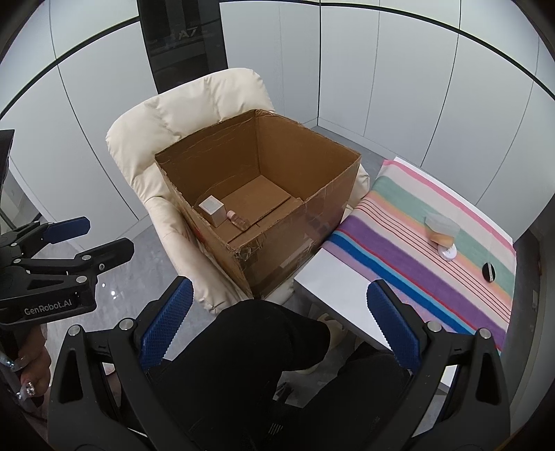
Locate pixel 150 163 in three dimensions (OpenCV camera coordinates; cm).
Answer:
(-33.0, -14.3, 46.6)

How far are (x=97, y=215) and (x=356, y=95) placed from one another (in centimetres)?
168.7

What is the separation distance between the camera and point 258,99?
1.910 ft

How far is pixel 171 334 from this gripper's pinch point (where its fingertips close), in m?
0.073

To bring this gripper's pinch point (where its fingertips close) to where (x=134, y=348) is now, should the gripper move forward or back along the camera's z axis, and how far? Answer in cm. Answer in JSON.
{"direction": "back", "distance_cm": 7.5}

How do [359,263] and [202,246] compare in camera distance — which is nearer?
[359,263]

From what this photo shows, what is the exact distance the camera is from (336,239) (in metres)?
0.437

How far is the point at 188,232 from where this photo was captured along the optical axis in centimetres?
43.8

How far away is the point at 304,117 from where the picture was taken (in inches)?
57.88

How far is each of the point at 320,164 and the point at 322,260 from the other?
19.6cm

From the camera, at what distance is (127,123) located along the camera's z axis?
1.320 ft

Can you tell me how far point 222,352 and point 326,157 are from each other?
1.249ft

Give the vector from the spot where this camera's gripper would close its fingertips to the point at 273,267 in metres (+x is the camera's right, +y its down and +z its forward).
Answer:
(-0.009, 0.038, 0.201)

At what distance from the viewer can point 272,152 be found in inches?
20.76

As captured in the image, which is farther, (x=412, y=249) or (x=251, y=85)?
(x=251, y=85)

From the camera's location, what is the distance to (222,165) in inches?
20.41

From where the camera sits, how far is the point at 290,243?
320mm

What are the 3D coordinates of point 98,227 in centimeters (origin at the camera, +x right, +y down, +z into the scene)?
(-92.5, 4.2, 80.8)

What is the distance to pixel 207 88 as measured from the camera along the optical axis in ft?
1.715

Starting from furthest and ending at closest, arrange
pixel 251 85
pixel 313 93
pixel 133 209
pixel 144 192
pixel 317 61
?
pixel 313 93
pixel 317 61
pixel 133 209
pixel 251 85
pixel 144 192

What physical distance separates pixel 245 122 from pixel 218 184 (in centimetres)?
17.7

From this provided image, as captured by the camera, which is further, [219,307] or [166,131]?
[166,131]

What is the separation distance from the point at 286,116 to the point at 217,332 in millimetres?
1396

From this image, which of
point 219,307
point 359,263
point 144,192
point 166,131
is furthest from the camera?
point 166,131

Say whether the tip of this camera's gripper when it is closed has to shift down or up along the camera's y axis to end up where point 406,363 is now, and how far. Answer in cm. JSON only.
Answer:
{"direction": "down", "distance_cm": 2.1}

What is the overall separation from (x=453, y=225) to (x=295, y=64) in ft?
4.153

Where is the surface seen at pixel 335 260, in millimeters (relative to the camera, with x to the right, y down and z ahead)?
(114, 82, 410)
